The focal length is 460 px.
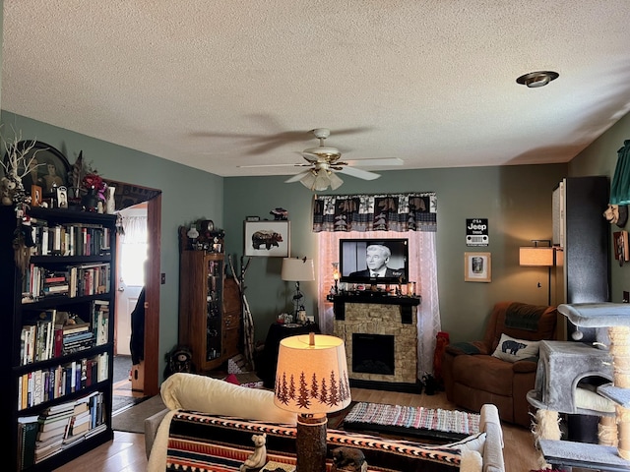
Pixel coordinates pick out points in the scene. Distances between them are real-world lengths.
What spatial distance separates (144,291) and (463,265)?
3750 millimetres

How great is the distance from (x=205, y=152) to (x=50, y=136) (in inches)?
58.0

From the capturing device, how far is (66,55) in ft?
7.71

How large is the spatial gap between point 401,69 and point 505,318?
346cm

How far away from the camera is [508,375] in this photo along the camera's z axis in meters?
4.20

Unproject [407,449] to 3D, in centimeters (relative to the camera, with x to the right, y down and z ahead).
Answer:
(36, 84, 178)

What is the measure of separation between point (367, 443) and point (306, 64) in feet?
6.17

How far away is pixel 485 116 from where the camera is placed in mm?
3387

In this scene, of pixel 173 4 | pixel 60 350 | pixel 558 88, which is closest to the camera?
pixel 173 4

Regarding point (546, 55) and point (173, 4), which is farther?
point (546, 55)

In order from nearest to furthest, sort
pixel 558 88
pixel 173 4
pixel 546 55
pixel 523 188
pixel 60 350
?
pixel 173 4, pixel 546 55, pixel 558 88, pixel 60 350, pixel 523 188

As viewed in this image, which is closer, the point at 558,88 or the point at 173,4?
the point at 173,4

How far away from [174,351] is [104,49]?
3.84 m

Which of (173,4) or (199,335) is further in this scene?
(199,335)

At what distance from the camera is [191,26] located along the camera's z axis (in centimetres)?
202

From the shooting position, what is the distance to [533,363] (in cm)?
414

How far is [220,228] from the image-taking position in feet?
21.0

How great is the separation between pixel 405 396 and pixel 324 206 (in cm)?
251

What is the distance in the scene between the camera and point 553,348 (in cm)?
297

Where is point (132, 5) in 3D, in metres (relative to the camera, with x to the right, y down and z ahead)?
(-0.74, -0.94, 1.85)

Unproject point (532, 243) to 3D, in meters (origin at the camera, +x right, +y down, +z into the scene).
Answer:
(2.51, 0.09, 5.27)

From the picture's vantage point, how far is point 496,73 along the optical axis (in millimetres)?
2549

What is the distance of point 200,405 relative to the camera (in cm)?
223
